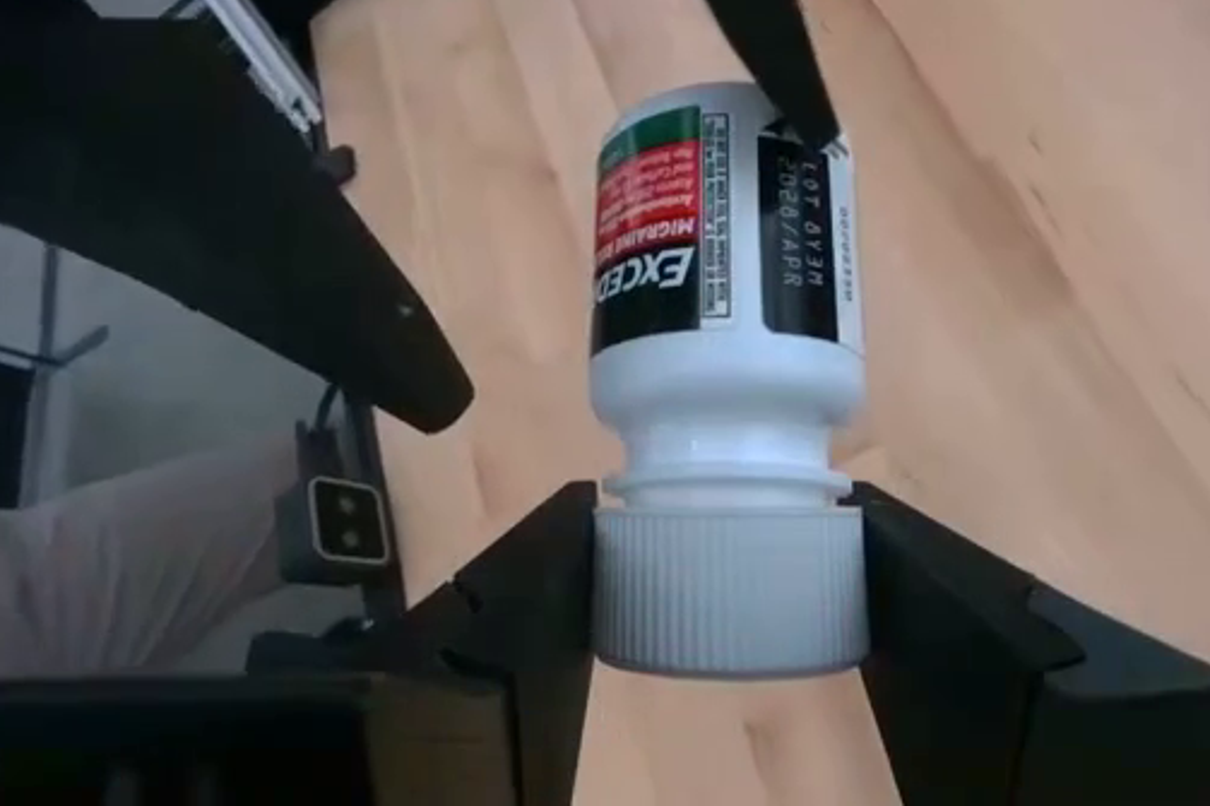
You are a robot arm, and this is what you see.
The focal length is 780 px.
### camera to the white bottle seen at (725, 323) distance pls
~3.4 in

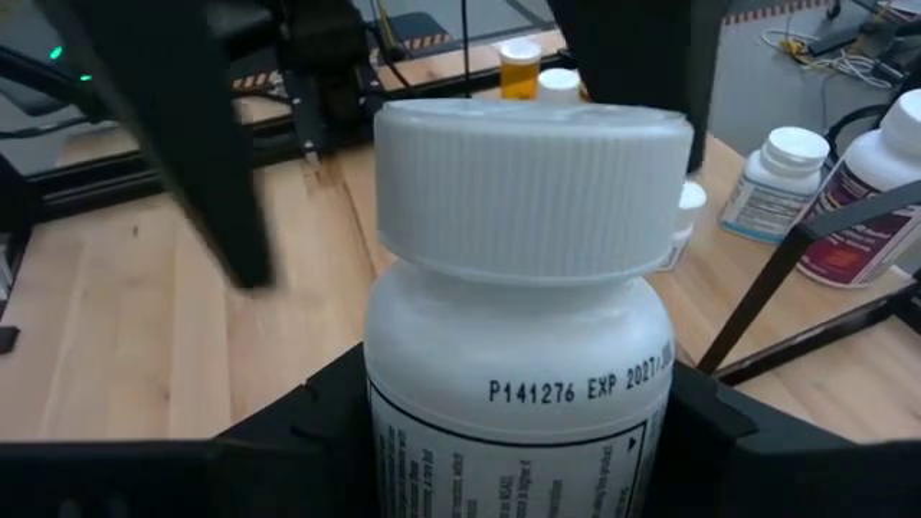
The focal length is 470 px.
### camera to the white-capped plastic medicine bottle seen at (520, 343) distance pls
~2.4 in

